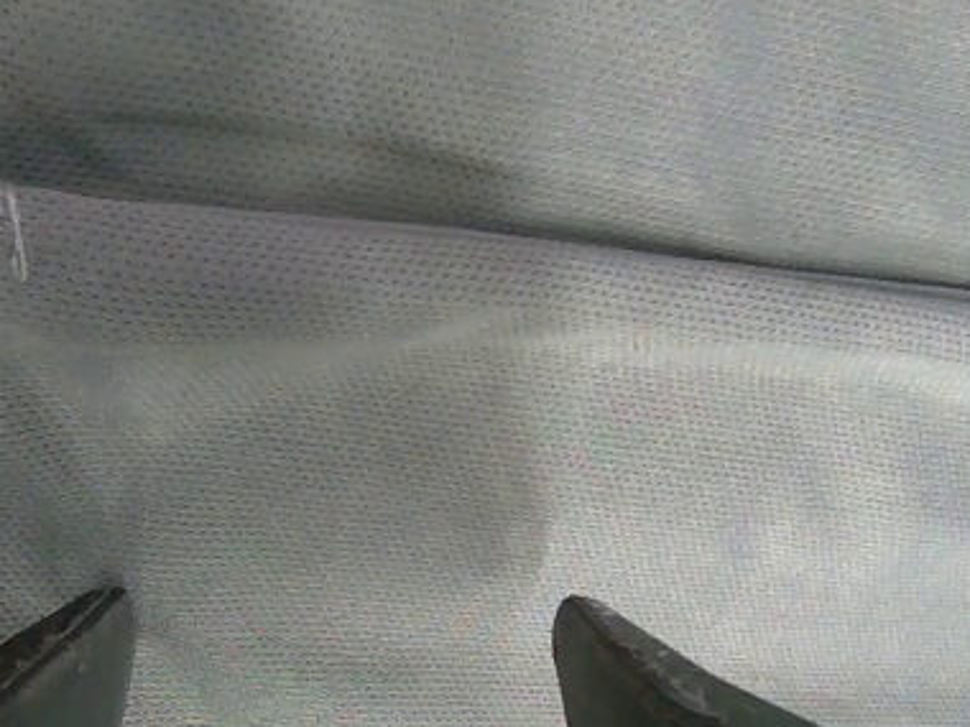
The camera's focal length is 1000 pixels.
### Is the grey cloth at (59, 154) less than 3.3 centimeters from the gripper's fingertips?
No.

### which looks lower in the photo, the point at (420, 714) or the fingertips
The point at (420, 714).

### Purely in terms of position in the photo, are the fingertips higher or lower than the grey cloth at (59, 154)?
Lower.

